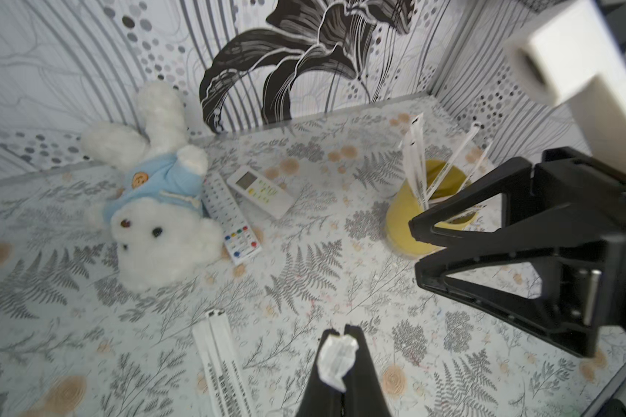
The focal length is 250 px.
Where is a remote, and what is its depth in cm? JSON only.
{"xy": [249, 183], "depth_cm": 48.7}
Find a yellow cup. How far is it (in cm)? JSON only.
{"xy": [404, 208], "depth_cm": 39.3}
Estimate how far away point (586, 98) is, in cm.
10.8
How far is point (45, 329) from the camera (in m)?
0.339
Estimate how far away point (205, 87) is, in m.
0.494
